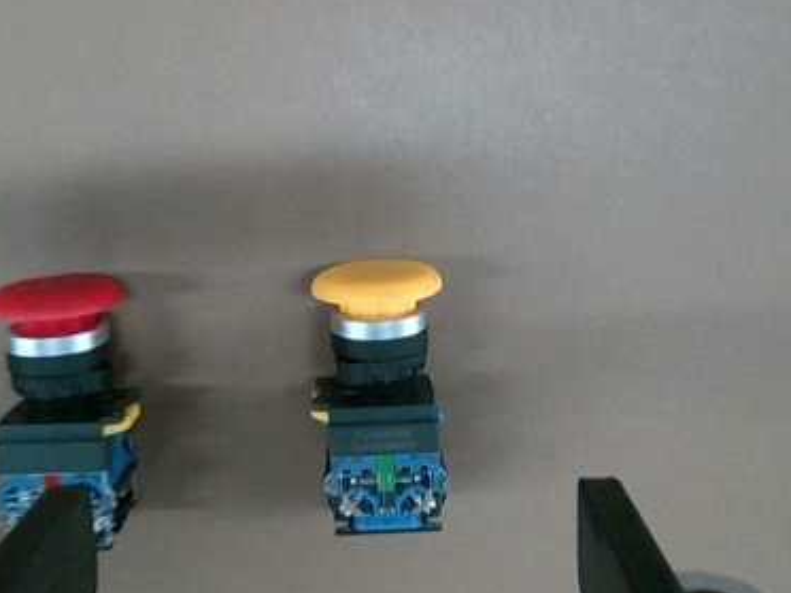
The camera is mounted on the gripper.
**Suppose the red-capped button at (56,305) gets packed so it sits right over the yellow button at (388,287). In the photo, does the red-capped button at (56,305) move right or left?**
right

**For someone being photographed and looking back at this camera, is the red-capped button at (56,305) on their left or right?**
right

